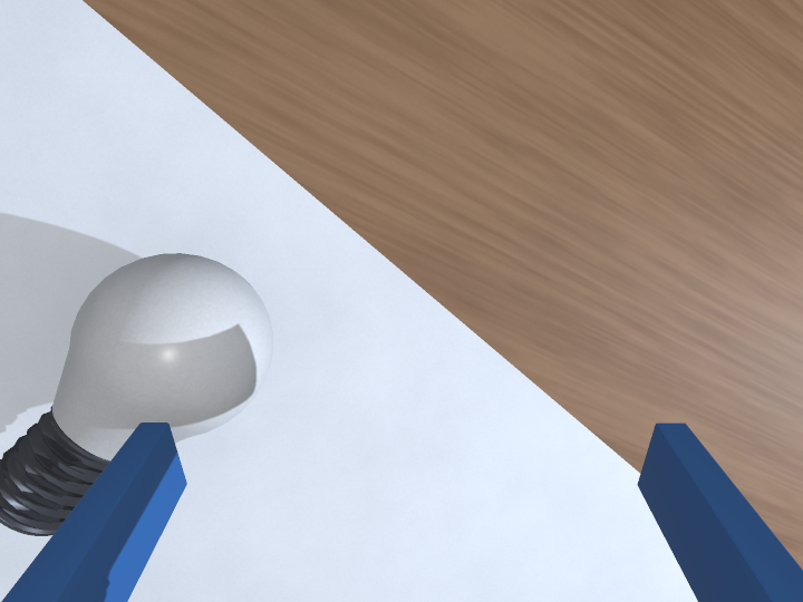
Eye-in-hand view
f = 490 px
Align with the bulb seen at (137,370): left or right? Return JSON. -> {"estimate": "left"}
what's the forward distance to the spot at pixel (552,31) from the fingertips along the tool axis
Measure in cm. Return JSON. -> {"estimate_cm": 12.5}
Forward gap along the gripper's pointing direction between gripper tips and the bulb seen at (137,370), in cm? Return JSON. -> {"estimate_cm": 0.7}
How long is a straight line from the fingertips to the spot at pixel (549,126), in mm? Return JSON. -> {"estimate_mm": 137}
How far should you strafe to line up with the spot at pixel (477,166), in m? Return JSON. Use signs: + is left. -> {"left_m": -0.025}
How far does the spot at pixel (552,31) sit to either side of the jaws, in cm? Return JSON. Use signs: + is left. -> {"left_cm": -5.3}
